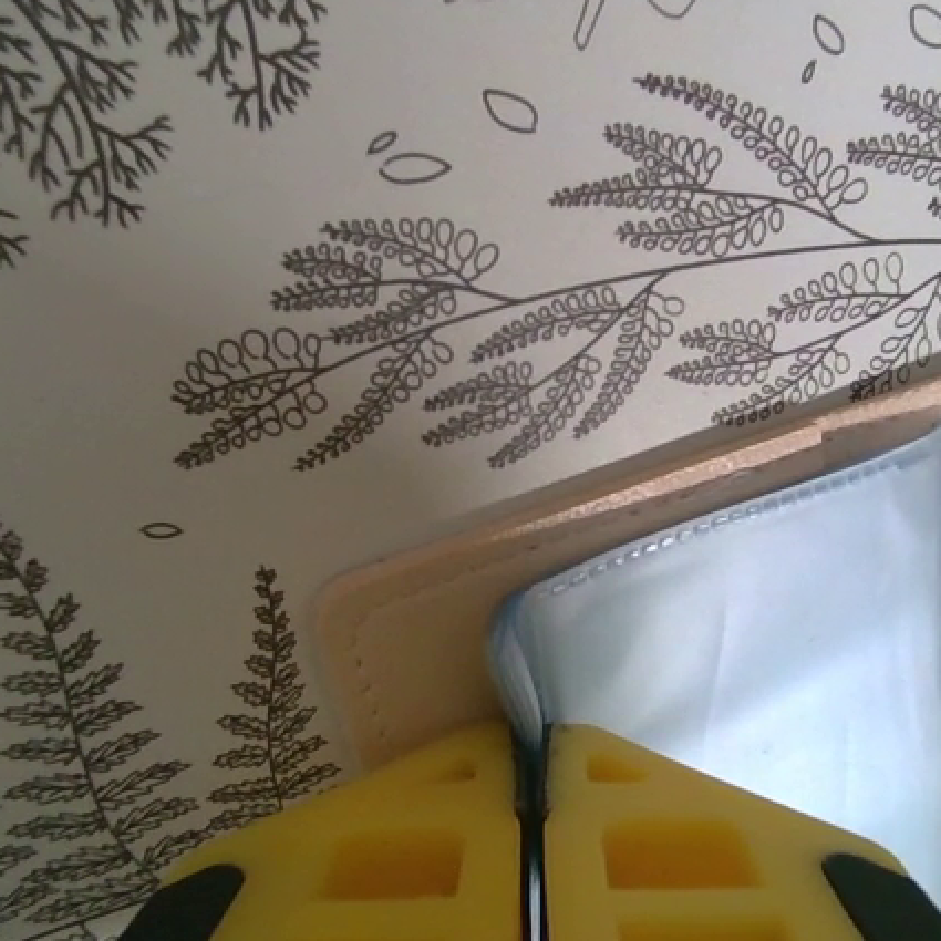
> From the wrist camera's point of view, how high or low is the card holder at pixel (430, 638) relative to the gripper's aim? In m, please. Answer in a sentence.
To bring the jaws onto the card holder at pixel (430, 638) vertically in the wrist view, the gripper should travel 0.015 meters up.
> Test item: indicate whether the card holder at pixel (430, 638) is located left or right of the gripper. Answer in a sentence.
Relative to the end effector, the card holder at pixel (430, 638) falls on the left.
